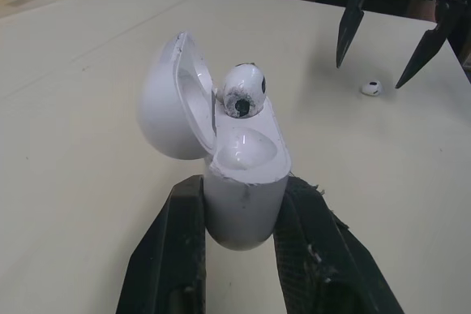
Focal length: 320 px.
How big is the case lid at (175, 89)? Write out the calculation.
Real size ~ 3.1 cm
Edges: (174, 37), (177, 158)
Apparent size = sqrt((177 - 174)**2 + (158 - 37)**2) = 121 px
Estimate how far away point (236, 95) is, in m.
0.08
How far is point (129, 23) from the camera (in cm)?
41.5
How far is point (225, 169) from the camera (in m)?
0.07
